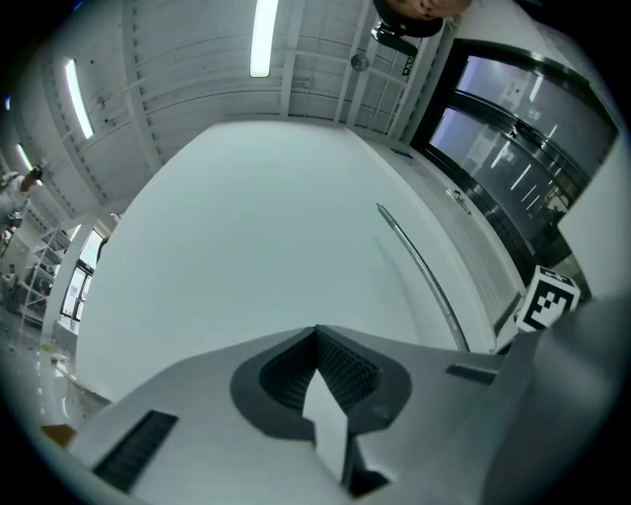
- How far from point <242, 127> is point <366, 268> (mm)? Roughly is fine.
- 1515 millimeters
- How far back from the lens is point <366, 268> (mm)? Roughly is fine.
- 411 millimeters
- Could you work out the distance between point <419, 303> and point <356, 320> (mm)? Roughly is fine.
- 218 millimeters
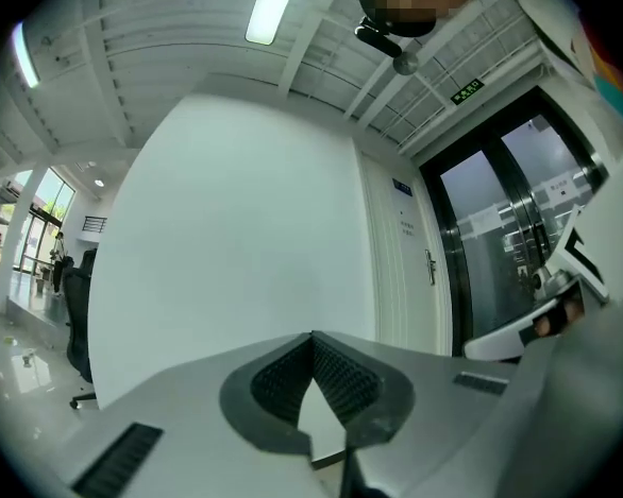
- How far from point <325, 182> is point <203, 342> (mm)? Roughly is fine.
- 1083 millimeters
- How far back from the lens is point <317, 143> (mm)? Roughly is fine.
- 1072 millimeters
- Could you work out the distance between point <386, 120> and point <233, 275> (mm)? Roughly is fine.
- 2103 millimeters
